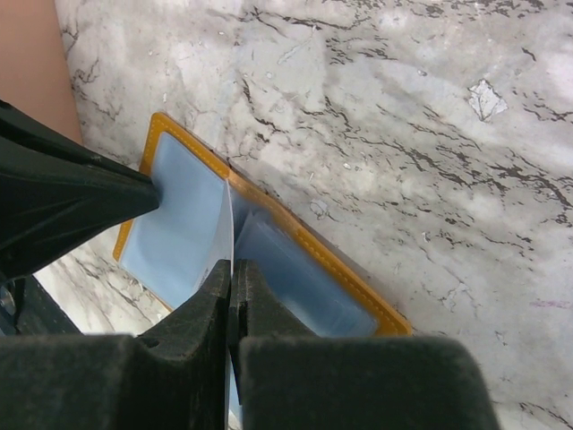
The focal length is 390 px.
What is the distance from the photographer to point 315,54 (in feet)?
0.479

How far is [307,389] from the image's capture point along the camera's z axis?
0.031 meters

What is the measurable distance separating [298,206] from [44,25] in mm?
194

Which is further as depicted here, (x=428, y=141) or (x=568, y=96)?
(x=428, y=141)

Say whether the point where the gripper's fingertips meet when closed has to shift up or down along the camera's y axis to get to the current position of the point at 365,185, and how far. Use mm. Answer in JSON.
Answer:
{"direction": "up", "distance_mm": 30}

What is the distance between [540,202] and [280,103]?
3.78 inches

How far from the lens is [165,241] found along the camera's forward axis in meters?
0.211

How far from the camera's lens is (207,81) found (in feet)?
0.577

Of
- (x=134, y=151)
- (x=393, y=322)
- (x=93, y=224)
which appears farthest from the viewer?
(x=134, y=151)

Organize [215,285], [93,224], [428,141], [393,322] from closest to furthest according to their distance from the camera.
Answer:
[215,285] < [428,141] < [393,322] < [93,224]

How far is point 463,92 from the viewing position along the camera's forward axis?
124 mm

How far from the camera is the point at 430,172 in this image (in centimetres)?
13.5

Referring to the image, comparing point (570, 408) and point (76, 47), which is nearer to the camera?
point (570, 408)

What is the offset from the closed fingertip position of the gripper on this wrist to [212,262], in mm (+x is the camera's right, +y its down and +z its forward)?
(-18, 5, 45)

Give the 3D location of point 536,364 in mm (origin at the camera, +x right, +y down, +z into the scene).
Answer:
(81, 48, 131)

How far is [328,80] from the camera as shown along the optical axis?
0.478ft

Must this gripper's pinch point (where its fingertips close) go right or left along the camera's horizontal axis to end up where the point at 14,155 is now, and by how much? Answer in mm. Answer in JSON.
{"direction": "left", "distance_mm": 83}

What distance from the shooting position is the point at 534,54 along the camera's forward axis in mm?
113

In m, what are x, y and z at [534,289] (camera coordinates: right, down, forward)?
(0.077, 0.023, 0.126)

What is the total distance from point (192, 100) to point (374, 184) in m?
0.097

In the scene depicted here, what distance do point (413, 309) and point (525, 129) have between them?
0.071 metres

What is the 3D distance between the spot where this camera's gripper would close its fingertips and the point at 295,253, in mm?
30

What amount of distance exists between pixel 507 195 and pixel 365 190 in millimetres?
45

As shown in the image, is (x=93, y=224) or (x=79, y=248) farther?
(x=79, y=248)

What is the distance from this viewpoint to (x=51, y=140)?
158 millimetres

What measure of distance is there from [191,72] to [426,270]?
134mm

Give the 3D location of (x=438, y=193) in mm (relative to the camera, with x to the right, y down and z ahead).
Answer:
(51, -7, 135)
